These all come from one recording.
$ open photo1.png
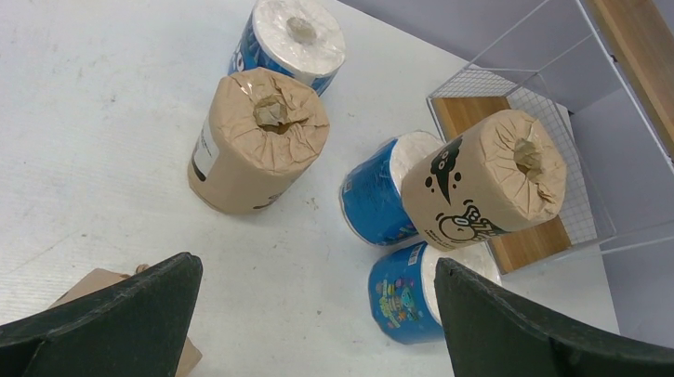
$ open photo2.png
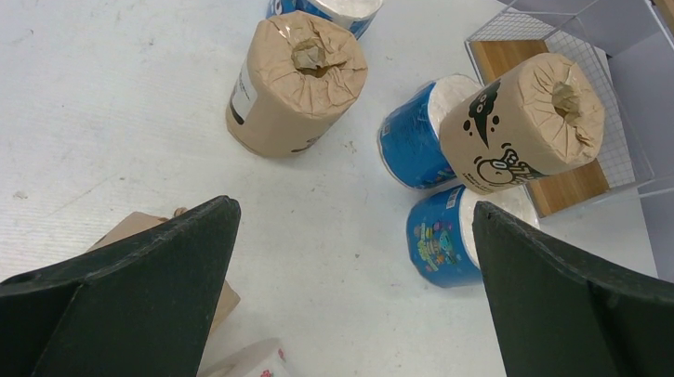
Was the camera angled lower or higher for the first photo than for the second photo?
higher
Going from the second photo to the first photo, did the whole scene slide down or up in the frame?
down
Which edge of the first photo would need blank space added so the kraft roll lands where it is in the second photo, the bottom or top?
bottom
